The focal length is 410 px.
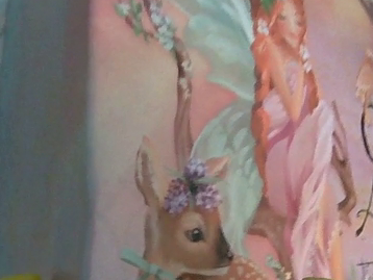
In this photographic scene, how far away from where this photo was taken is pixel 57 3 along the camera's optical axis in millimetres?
108

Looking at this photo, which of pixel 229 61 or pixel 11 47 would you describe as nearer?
pixel 229 61

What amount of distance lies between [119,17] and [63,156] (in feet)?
0.111

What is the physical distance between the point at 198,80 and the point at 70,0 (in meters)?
0.038

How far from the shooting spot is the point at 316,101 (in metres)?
0.142

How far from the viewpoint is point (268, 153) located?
4.66 inches

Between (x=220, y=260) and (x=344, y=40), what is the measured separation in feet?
0.371

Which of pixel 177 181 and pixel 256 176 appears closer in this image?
pixel 177 181

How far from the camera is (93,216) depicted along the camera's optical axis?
78 millimetres

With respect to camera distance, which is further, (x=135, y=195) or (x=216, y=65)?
(x=216, y=65)

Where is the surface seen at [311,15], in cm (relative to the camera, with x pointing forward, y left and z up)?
(15.2, -4.6, 4.6)

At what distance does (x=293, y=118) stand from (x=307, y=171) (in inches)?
0.69

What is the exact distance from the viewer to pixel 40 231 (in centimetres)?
9.5

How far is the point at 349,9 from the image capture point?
0.579 feet

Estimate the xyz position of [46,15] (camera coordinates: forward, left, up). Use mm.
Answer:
(114, 40, 35)

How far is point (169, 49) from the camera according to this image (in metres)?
0.100

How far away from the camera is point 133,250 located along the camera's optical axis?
3.20 inches
